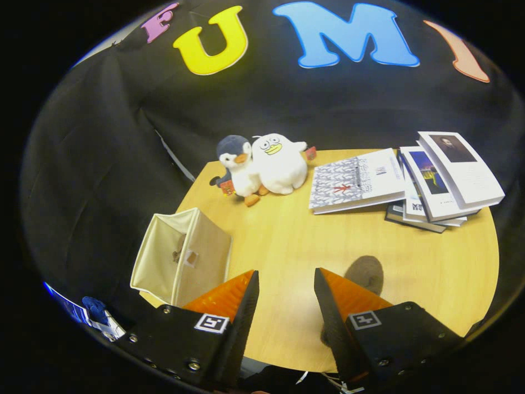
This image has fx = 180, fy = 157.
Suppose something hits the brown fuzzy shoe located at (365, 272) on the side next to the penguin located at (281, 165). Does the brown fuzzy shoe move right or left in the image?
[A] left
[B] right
[B] right
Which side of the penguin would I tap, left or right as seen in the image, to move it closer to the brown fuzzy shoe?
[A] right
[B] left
[B] left
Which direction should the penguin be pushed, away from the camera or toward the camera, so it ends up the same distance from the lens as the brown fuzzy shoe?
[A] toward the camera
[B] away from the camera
[A] toward the camera
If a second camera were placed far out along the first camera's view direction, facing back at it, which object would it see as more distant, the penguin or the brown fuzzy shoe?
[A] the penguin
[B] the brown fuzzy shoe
[B] the brown fuzzy shoe
